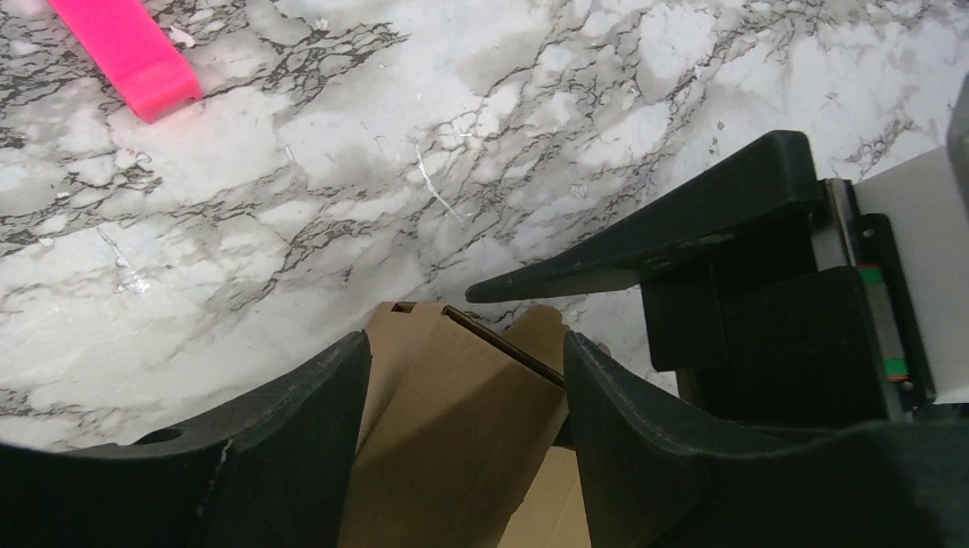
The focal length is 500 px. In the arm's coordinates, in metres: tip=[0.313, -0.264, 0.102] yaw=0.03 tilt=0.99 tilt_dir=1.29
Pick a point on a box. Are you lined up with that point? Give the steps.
Box: at (465, 399)
Where the gripper would land, going straight down: (464, 342)
Error right in the image ≈ -0.003 m
Error up in the image ≈ -0.016 m
Image right, in the arm's axes = (cos(yaw), sin(yaw)) = (cos(0.03), sin(0.03)) = (1.000, 0.030)
Image up, in the arm's axes = (-sin(yaw), cos(yaw)) = (-0.030, 1.000)
Move = error right × image right + error up × image up = -0.003 × (1.000, 0.030) + (-0.016) × (-0.030, 1.000) = (-0.003, -0.016) m
Target = tip + move = (0.313, -0.264) + (-0.003, -0.016) = (0.310, -0.280) m
Distance to move = √((-0.003)² + (-0.016)²) = 0.016 m
Lined up (within 0.02 m)? 0.016 < 0.02, so yes
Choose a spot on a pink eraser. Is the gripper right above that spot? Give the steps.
Pink eraser: at (115, 29)
Where the gripper would land, going straight down: (464, 342)
Error right in the image ≈ -0.105 m
Error up in the image ≈ 0.109 m
Image right, in the arm's axes = (cos(yaw), sin(yaw)) = (cos(0.03), sin(0.03)) = (1.000, 0.030)
Image up, in the arm's axes = (-sin(yaw), cos(yaw)) = (-0.030, 1.000)
Move = error right × image right + error up × image up = -0.105 × (1.000, 0.030) + 0.109 × (-0.030, 1.000) = (-0.108, 0.106) m
Target = tip + move = (0.313, -0.264) + (-0.108, 0.106) = (0.205, -0.158) m
Distance to move = √((-0.108)² + 0.106²) = 0.151 m
Lined up (within 0.02 m)? 0.151 ≥ 0.02, so no
